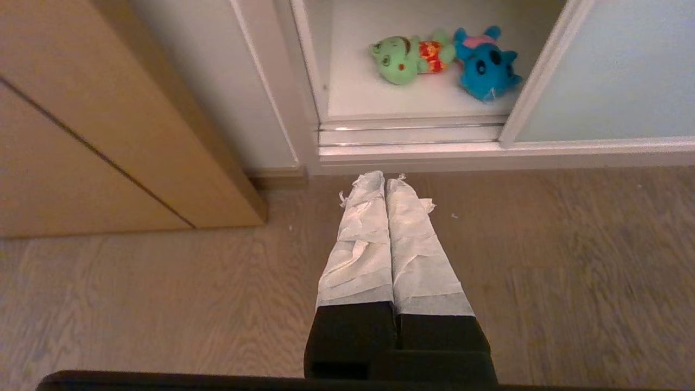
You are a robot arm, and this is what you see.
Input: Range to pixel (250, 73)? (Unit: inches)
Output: 21.1 inches.
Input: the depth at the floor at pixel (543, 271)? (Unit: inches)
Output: 28.2 inches.
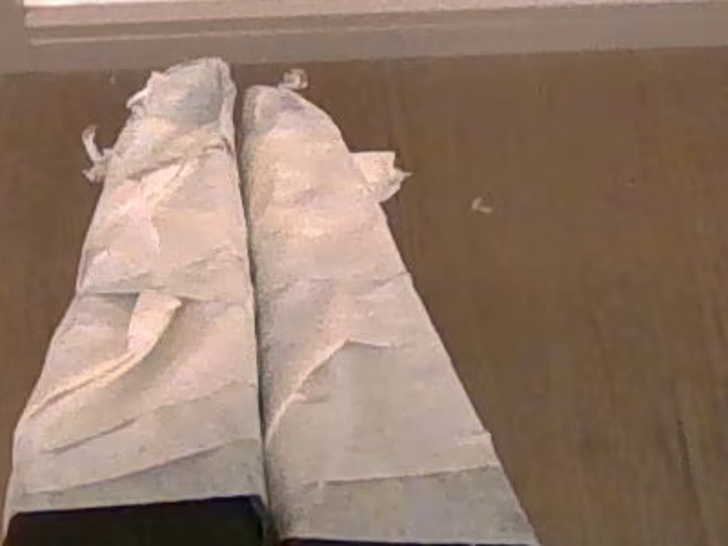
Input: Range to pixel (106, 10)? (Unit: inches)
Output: 30.0 inches.
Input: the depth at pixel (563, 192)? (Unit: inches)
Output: 32.3 inches.
